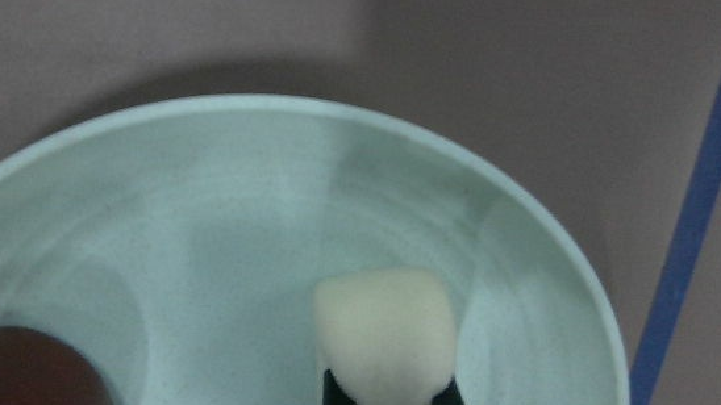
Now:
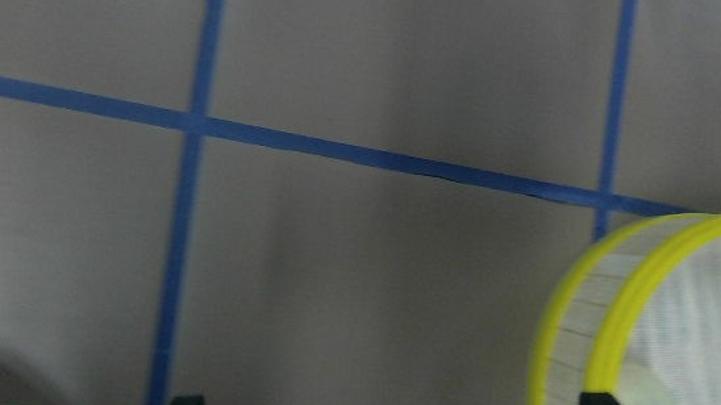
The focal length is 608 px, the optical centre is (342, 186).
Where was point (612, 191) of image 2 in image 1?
out of view
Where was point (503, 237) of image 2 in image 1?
out of view
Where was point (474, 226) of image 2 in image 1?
out of view
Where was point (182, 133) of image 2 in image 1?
out of view
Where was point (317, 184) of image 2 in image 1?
out of view
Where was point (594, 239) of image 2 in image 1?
out of view
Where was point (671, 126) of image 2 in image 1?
out of view
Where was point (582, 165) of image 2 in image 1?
out of view
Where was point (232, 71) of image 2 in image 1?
out of view
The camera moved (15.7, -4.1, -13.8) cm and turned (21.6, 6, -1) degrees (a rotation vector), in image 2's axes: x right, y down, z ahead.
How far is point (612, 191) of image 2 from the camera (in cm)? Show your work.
Match in image 1: out of view, so can't triangulate
Depth ≈ 36.7 cm
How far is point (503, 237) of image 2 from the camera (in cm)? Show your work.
Match in image 1: out of view, so can't triangulate
Depth ≈ 35.2 cm
